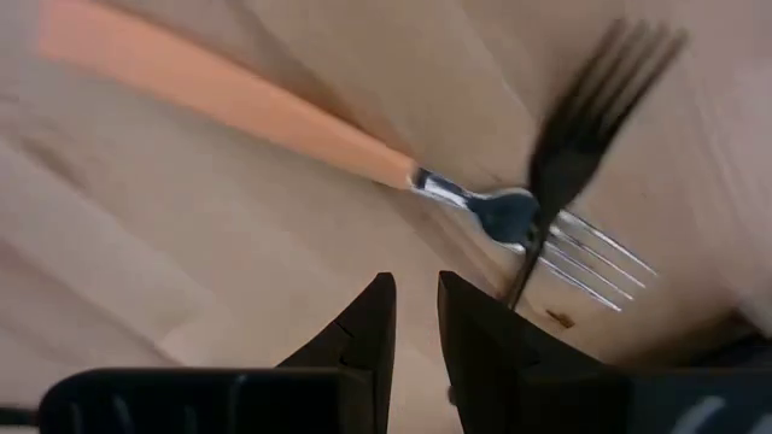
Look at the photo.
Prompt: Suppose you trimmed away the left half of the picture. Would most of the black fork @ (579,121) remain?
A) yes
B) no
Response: A

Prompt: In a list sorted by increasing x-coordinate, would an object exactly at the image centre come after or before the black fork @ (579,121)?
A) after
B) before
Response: B

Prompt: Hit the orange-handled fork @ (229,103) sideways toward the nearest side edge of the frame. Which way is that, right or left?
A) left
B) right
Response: A

